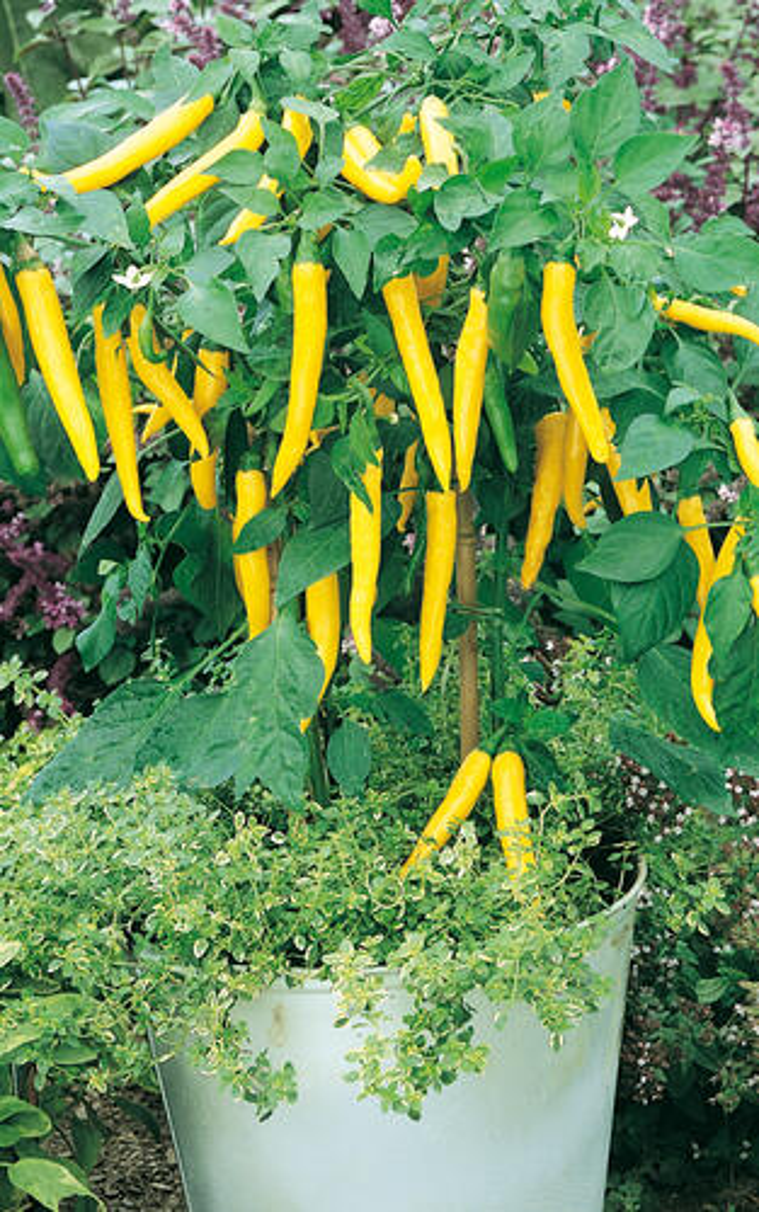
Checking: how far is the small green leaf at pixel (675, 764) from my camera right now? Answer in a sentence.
Its depth is about 1.47 metres.
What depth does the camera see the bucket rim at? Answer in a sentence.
The depth is 1.38 metres.
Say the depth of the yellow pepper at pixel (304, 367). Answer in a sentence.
I'd estimate 1.26 metres.
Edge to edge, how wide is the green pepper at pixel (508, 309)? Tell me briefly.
0.02 metres
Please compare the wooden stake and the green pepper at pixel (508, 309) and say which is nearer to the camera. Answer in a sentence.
The green pepper is closer to the camera.
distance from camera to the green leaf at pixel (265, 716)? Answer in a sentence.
The green leaf at pixel (265, 716) sits about 1.34 metres away.
